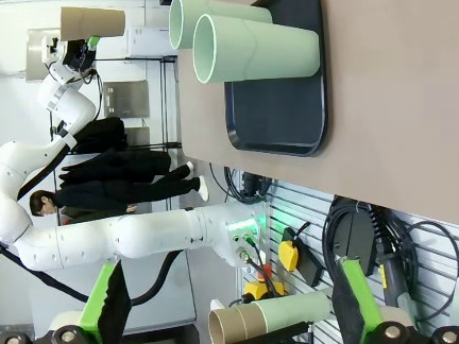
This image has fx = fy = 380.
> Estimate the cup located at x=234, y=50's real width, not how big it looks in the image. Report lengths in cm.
7.4 centimetres.
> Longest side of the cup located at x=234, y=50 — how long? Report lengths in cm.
16.8 centimetres.
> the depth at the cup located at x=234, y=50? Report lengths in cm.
43.9 centimetres.
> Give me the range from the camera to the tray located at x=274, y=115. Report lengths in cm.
63.5 centimetres.
